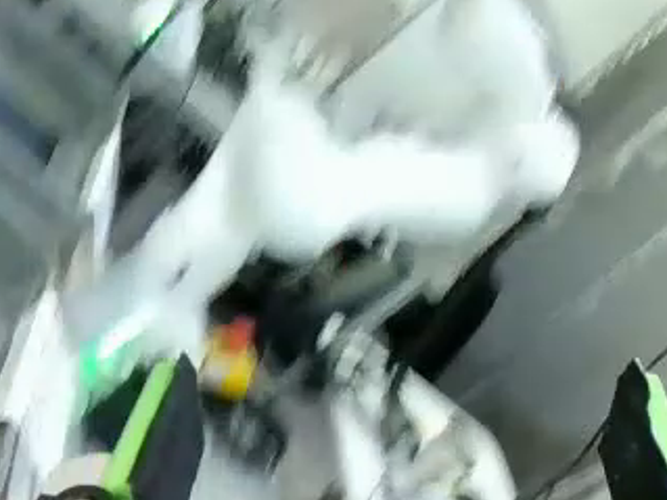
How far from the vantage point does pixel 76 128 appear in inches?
36.49

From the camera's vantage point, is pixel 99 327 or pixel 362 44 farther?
pixel 362 44

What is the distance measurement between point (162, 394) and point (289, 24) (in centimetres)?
288.8

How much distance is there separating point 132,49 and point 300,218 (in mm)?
1178

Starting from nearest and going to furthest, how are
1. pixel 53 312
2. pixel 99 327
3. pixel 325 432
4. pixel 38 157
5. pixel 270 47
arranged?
pixel 53 312 → pixel 38 157 → pixel 99 327 → pixel 325 432 → pixel 270 47

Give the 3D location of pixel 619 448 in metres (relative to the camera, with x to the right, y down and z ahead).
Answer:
(0.052, 0.037, 0.130)

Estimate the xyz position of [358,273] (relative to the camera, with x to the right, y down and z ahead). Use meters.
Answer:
(0.080, 0.074, 2.422)

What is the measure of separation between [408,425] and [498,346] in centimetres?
248.8

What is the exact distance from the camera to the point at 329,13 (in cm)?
286.7

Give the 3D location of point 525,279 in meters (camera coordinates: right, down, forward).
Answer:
(0.987, 0.156, 3.821)

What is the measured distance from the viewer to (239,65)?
2.365 m

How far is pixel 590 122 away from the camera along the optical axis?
4152 millimetres

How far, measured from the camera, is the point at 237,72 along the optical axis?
230.1 cm

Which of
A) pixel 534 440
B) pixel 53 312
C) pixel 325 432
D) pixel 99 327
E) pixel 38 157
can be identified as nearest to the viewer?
pixel 53 312

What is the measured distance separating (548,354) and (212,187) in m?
2.858

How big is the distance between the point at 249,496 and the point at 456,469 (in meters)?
0.393

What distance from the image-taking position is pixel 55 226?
0.698 m

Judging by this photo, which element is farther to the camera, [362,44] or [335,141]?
[362,44]

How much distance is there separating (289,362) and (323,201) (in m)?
0.513

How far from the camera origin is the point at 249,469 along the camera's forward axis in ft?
3.613

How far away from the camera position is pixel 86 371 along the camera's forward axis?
36.73 inches

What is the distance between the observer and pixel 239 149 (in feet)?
2.974

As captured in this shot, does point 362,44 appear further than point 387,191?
Yes
